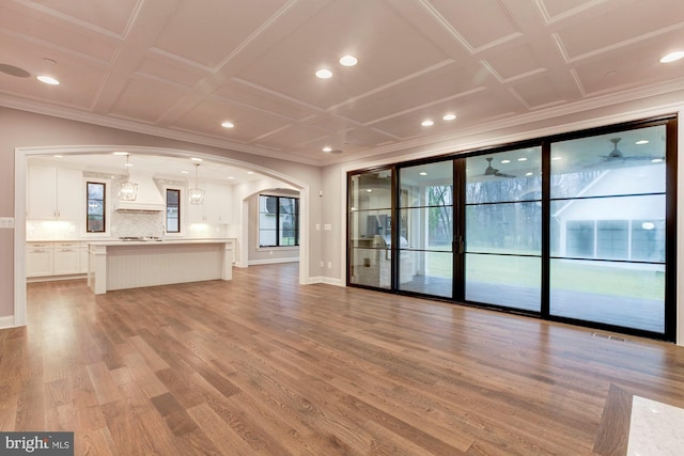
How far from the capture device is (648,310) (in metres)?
3.81

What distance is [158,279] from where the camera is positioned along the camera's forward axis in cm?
705

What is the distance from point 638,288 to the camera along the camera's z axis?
153 inches

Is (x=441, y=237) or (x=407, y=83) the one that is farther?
(x=441, y=237)

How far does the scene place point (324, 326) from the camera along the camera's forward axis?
413 cm

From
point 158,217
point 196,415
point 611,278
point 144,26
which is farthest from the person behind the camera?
point 158,217

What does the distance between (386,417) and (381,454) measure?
0.36m

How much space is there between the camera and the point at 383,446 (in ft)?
6.02

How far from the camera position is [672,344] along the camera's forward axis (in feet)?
11.5

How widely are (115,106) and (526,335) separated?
585 centimetres

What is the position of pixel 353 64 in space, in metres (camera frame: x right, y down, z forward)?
(0.11, -1.58, 3.09)

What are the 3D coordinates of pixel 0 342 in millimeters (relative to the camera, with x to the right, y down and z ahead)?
(-3690, 1236, 3461)

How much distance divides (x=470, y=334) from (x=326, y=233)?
436 cm

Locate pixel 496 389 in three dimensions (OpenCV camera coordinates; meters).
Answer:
(1.21, 1.26, 2.50)

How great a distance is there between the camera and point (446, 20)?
2453mm

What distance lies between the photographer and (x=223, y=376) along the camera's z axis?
2.69 m

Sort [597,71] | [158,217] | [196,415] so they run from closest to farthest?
1. [196,415]
2. [597,71]
3. [158,217]

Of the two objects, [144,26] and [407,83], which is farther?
[407,83]

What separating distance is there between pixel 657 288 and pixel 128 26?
5955mm

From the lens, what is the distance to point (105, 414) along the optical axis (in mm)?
2117

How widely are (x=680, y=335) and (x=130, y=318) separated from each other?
6628 millimetres

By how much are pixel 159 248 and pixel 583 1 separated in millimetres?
7719

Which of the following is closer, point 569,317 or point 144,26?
point 144,26
